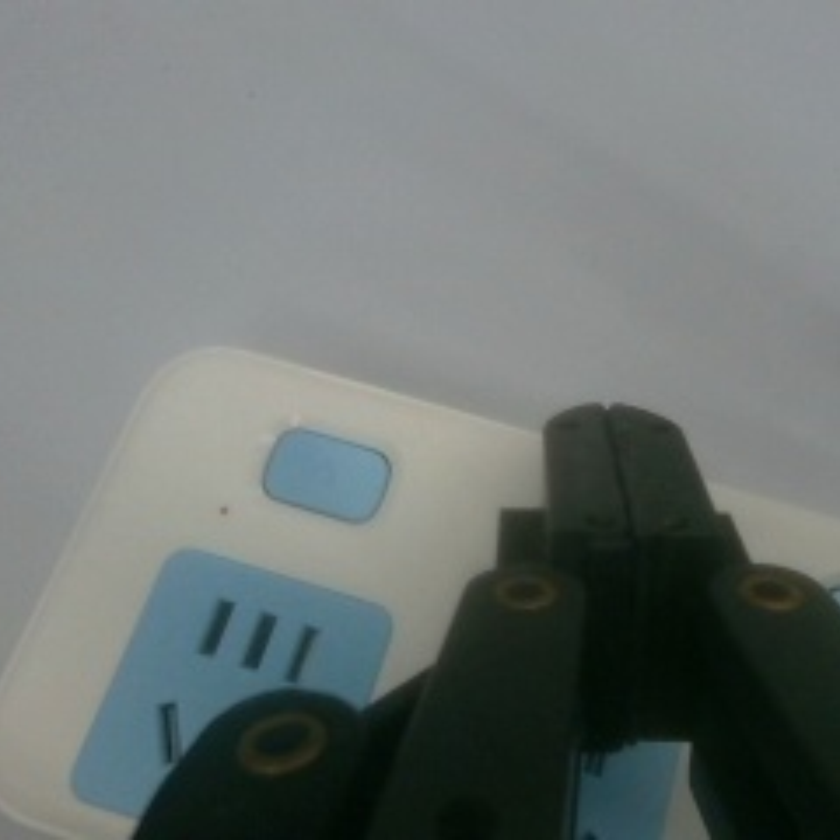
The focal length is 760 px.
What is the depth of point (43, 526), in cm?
13.7
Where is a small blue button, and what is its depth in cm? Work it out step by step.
Pixel: (323, 470)
Edge pixels: (270, 456), (383, 494)
Size in pixels = sqrt((383 - 270)^2 + (494 - 456)^2) = 119 px
Actual size: about 1.8 cm
Distance = focal length * actual size / size in pixels = 760 * 1.8 / 119 = 11.5 cm
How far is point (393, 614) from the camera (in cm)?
10.6
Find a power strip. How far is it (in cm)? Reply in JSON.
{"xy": [285, 537], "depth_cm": 10.9}
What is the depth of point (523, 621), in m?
0.067
